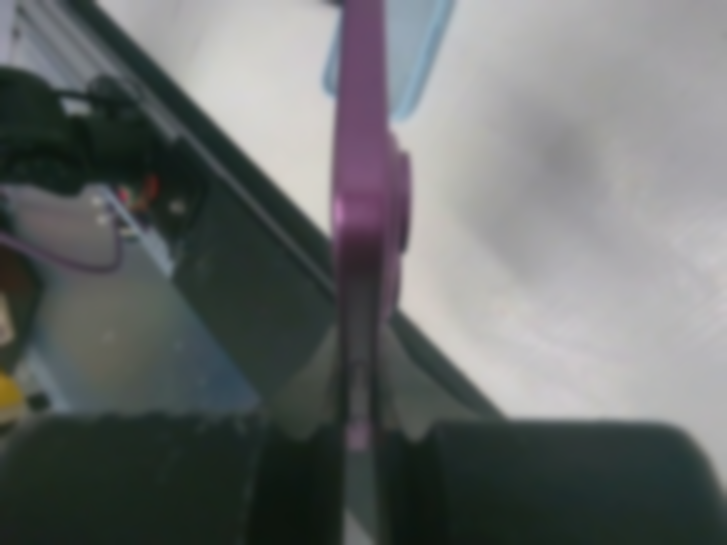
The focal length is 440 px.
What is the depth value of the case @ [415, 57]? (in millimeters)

285 millimeters

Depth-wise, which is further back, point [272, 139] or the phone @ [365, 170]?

Point [272, 139]

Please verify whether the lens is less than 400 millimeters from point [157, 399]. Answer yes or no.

No

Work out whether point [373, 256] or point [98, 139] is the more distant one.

Point [98, 139]

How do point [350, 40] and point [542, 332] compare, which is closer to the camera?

Point [350, 40]

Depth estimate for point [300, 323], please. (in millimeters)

364 millimeters

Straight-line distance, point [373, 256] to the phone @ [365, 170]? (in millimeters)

12 millimeters

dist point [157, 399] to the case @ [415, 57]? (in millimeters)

446 millimeters

